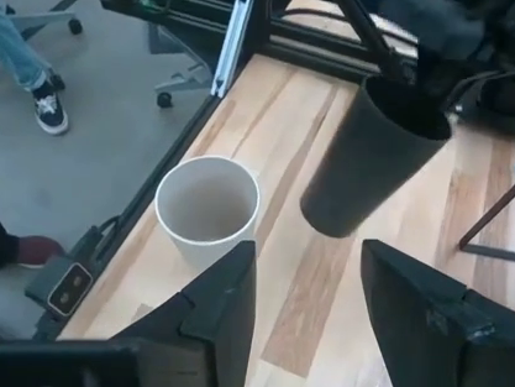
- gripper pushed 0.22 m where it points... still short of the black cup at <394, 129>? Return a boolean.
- false
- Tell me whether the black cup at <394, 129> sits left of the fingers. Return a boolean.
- false
